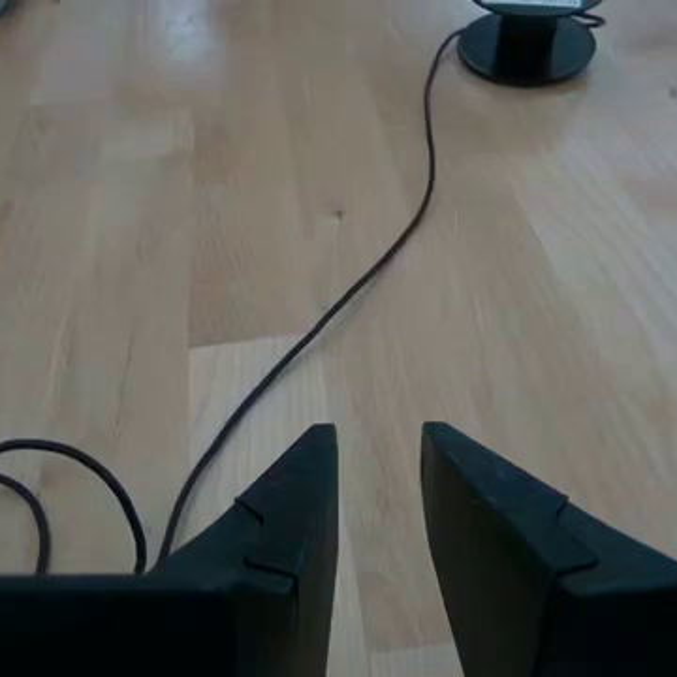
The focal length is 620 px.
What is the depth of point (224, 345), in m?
0.208
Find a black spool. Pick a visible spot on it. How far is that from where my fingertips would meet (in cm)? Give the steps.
Where the fingertips would meet: pixel (382, 444), depth ≈ 10.9 cm
Black spool: pixel (527, 46), depth ≈ 30.8 cm
Ahead = object depth − fingertip depth = 30.8 − 10.9 = 19.9 cm
Right of the fingertips ≈ 9.3 cm
Down from the fingertips ≈ -16.7 cm
Total distance = √(ahead² + right² + down²) = √(19.9² + 9.3² + (-16.7)²) = 27.6 cm
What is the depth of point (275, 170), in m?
0.268
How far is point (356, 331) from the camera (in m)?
0.209
